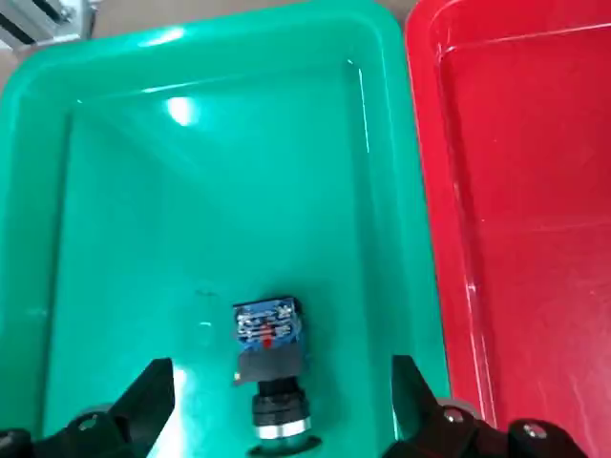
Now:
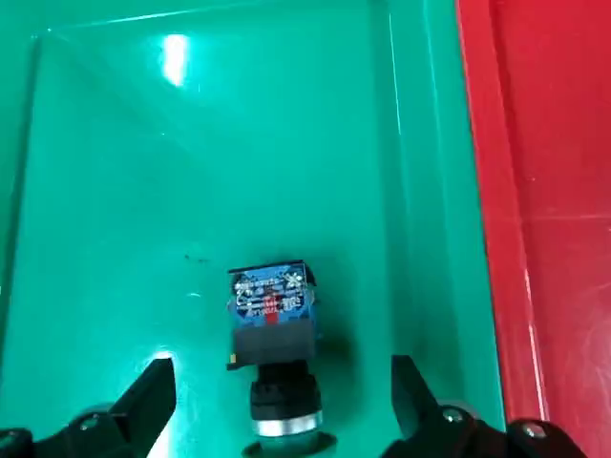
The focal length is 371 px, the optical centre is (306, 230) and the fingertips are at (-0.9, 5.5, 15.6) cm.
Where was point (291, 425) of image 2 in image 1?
[284, 429]
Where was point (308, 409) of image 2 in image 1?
[299, 416]
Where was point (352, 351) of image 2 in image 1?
[335, 369]
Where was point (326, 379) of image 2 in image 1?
[314, 392]
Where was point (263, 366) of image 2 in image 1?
[261, 383]
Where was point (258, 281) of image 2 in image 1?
[256, 314]
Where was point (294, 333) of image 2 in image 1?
[286, 355]
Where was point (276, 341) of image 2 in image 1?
[271, 362]
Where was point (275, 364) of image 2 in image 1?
[271, 381]
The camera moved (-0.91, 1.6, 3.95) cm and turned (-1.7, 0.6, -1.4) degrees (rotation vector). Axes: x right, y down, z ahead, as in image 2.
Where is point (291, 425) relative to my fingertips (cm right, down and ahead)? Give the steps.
In image 1: (284, 429)
Lens distortion: small
Without the rotation = (284, 429) rotated by (1.7, -0.6, 1.4) degrees = (276, 415)
Shift in x = 276 - 291 = -15 px
Pixels from centre = 276 - 306 = -30 px
Depth = (focal length * move right - pixels from centre * move ahead) / shift = (371 * (-0.91) - (-30) * 3.95) / (-15) = (-337.61 - (-118.5)) / (-15) = -219.11 / (-15) = 14.6 cm
Right of the camera = (x - centre x) * depth / focal length = (291 - 306) * 14.6 / 371 = -0.6 cm
Down from the camera = (y - centre y) * depth / focal length = (425 - 230) * 14.6 / 371 = 7.7 cm
From the fingertips = (right, down, depth) - fingertips = (-0.6, 7.7, 14.6) - (-0.9, 5.5, 15.6) = (0.3, 2.2, -1.0) cm
Between the fingers? no
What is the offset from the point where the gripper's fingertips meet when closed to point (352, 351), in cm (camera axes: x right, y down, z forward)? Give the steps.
In image 1: (335, 369)
Lens distortion: small
Without the rotation = (335, 369) rotated by (1.7, -0.6, 1.4) degrees = (328, 357)
Shift in x = 328 - 352 = -24 px
Pixels from centre = 328 - 306 = 22 px
Depth = (focal length * move right - pixels from centre * move ahead) / shift = (371 * (-0.91) - 22 * 3.95) / (-24) = (-337.61 - 86.9) / (-24) = -424.51 / (-24) = 17.7 cm
Right of the camera = (x - centre x) * depth / focal length = (352 - 306) * 17.7 / 371 = 2.2 cm
Down from the camera = (y - centre y) * depth / focal length = (351 - 230) * 17.7 / 371 = 5.8 cm
From the fingertips = (right, down, depth) - fingertips = (2.2, 5.8, 17.7) - (-0.9, 5.5, 15.6) = (3.1, 0.3, 2.1) cm
Between the fingers? no
